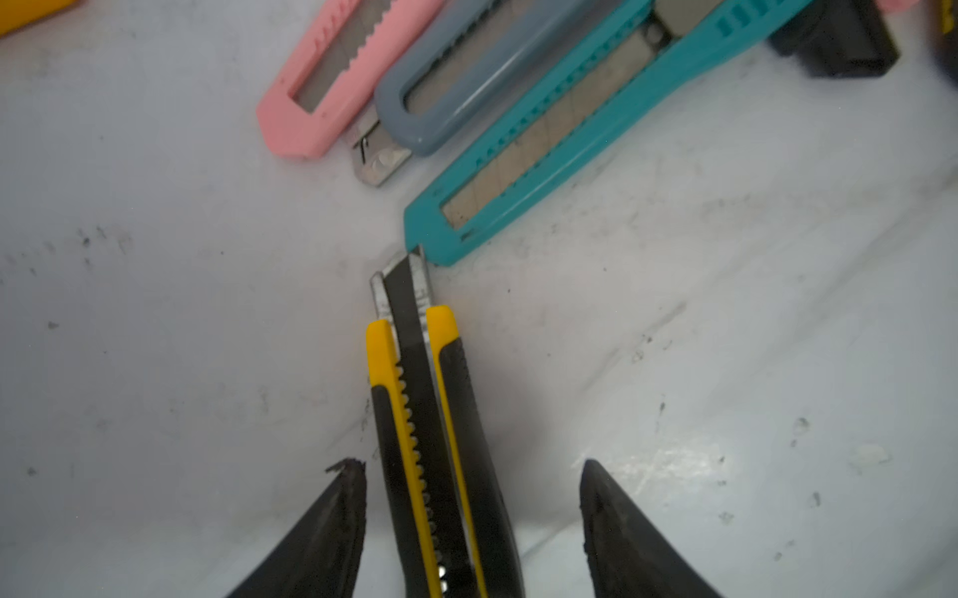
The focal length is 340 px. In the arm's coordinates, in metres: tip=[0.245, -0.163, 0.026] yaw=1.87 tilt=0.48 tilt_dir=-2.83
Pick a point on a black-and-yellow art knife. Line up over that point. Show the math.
Black-and-yellow art knife: at (430, 439)
Going straight down, the gripper lands at: (475, 478)
Gap right in the picture ≈ -0.013 m
Gap up in the picture ≈ 0.009 m
Picture right, in the arm's axes = (cos(yaw), sin(yaw)) = (cos(1.87), sin(1.87)) = (-0.295, 0.956)
Picture up, in the arm's axes = (-sin(yaw), cos(yaw)) = (-0.956, -0.295)
Move = gap right × picture right + gap up × picture up = -0.013 × (-0.295, 0.956) + 0.009 × (-0.956, -0.295) = (-0.005, -0.015) m
Target = tip + move = (0.245, -0.163) + (-0.005, -0.015) = (0.240, -0.178) m
Distance to move = √((-0.005)² + (-0.015)²) = 0.016 m
Lined up already (within 0.02 m)? 0.016 < 0.02, so yes
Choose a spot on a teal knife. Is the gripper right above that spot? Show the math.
Teal knife: at (571, 135)
Going straight down, the gripper lands at: (475, 478)
Gap right in the picture ≈ 0.030 m
Gap up in the picture ≈ 0.095 m
Picture right, in the arm's axes = (cos(yaw), sin(yaw)) = (cos(1.87), sin(1.87)) = (-0.295, 0.956)
Picture up, in the arm's axes = (-sin(yaw), cos(yaw)) = (-0.956, -0.295)
Move = gap right × picture right + gap up × picture up = 0.030 × (-0.295, 0.956) + 0.095 × (-0.956, -0.295) = (-0.100, 0.001) m
Target = tip + move = (0.245, -0.163) + (-0.100, 0.001) = (0.145, -0.162) m
Distance to move = √((-0.100)² + 0.001²) = 0.100 m
Lined up (within 0.02 m)? 0.100 ≥ 0.02, so no
